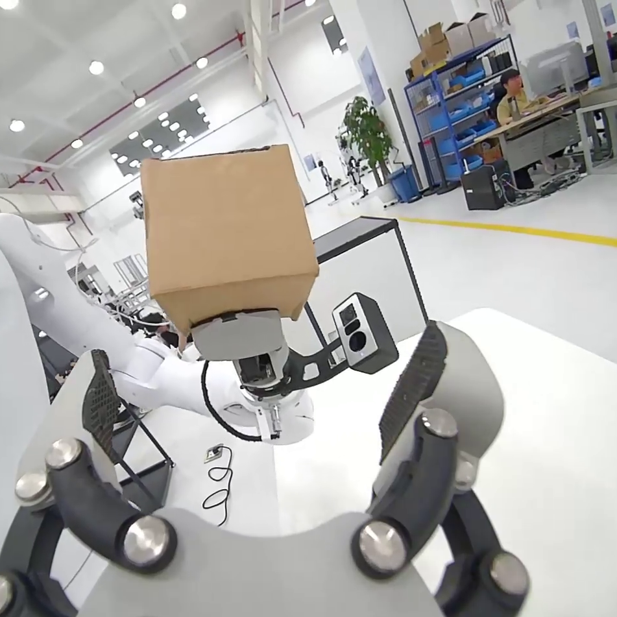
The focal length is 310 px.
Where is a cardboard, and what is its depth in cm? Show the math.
Position in the image: (227, 231)
Edge pixels: (147, 248), (309, 231)
Size in pixels = sqrt((309 - 147)^2 + (248 - 231)^2) = 163 px
Real size: about 7.8 cm
Depth = focal length * real size / size in pixels = 310 * 7.8 / 163 = 14.8 cm
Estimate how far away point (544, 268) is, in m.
1.88
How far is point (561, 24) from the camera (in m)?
3.15
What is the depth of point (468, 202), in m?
3.43
